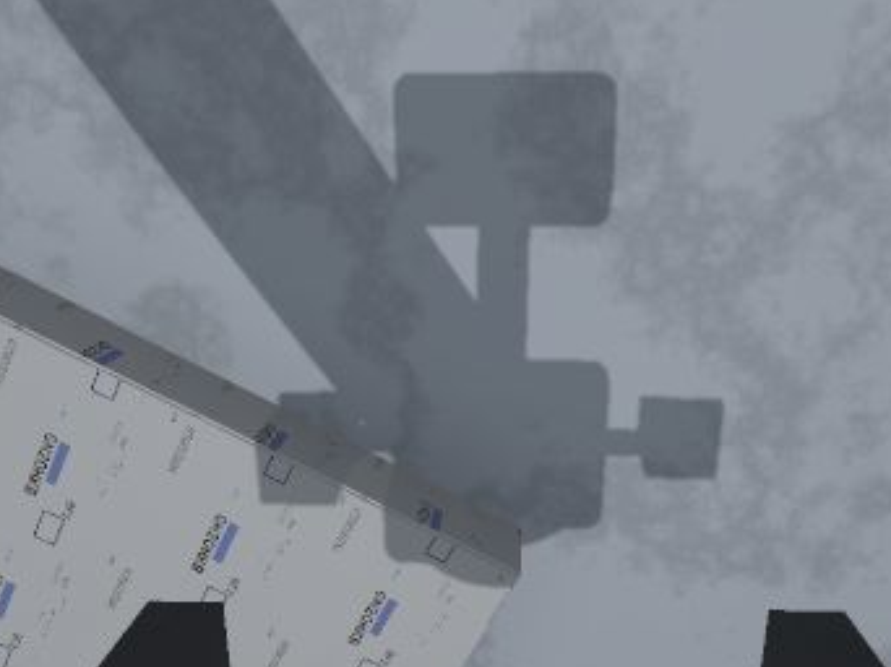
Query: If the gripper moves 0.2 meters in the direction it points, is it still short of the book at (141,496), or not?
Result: No.
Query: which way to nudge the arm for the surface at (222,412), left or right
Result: From what I can see, left.
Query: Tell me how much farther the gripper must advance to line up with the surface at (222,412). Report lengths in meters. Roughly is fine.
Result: It's 0.12 meters.
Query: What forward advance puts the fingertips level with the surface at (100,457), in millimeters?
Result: 112 millimeters in the pointing direction.
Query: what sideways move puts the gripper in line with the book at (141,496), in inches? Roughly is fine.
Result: Looks like 4 inches to the left.
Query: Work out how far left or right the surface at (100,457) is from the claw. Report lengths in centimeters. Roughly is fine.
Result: Something like 12 centimeters to the left.
